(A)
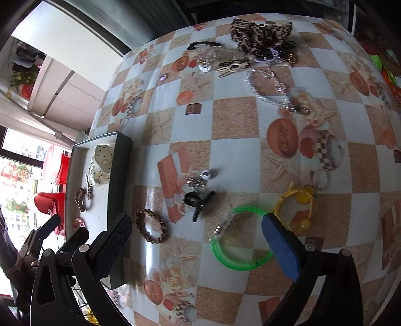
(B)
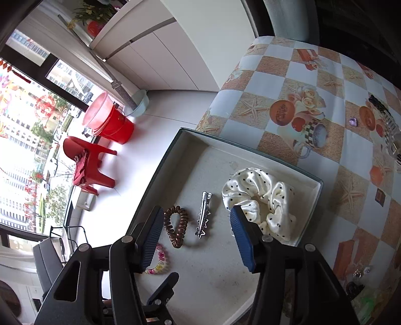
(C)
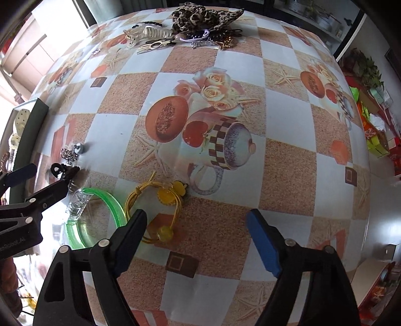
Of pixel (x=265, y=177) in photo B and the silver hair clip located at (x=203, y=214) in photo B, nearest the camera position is pixel (x=265, y=177) in photo B.
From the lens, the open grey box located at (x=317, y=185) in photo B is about 0.134 metres away.
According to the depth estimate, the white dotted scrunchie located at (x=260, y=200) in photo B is 0.166 metres from the camera.
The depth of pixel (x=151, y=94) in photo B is 1.439 metres.
